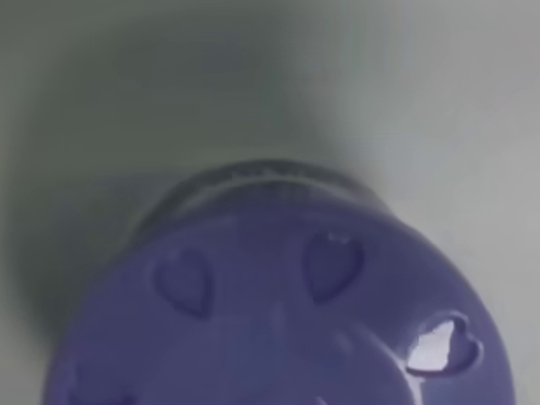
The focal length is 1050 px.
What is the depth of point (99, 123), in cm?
20.8
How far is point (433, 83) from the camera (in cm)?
20.6
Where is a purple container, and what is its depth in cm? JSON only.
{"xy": [282, 395], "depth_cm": 15.7}
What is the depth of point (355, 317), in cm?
15.5
